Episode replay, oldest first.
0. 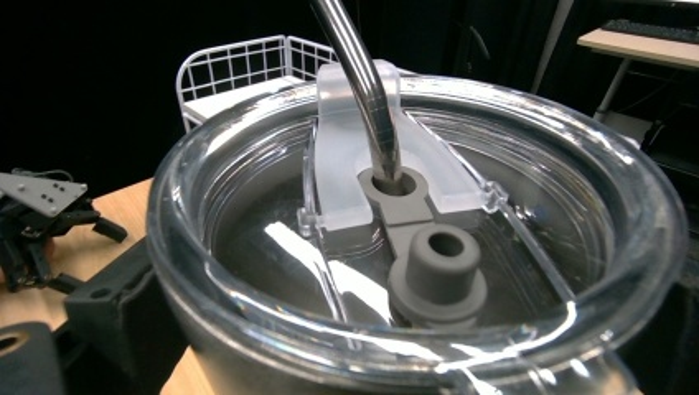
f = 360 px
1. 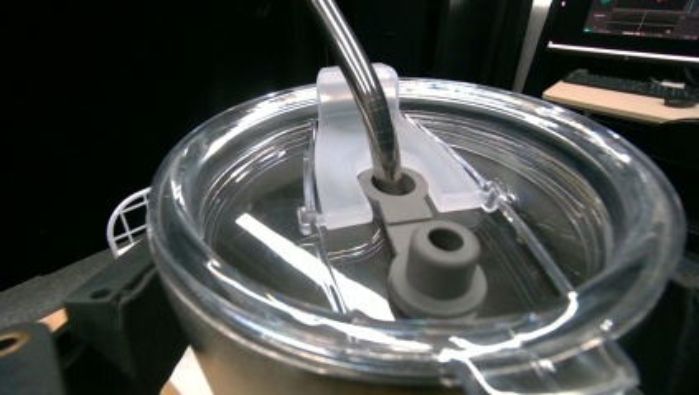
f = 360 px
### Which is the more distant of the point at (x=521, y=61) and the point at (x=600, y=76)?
The more distant is the point at (x=521, y=61).

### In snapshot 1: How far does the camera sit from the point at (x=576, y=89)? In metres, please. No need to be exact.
Somewhere near 1.3 m.

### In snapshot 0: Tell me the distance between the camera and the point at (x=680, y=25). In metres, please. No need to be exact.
Maybe 1.4 m.

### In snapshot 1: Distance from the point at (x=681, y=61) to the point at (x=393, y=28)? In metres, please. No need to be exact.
roughly 1.1 m

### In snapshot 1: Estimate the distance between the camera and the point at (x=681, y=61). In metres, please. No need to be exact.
Around 1.3 m.

